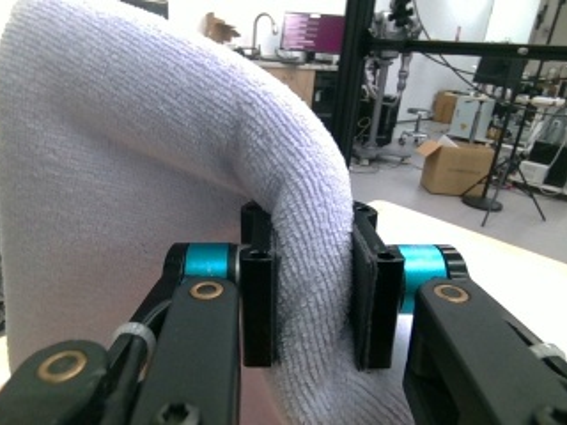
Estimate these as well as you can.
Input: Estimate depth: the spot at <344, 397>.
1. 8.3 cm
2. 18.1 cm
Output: 1
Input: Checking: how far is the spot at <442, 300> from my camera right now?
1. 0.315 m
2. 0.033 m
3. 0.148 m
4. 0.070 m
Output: 4
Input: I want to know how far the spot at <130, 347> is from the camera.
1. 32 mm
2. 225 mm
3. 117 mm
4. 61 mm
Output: 4
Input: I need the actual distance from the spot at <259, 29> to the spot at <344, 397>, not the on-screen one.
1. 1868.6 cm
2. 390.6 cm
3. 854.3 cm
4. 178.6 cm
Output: 2
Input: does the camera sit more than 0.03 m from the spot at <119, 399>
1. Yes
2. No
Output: 1
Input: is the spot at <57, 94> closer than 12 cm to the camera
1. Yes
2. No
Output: 1
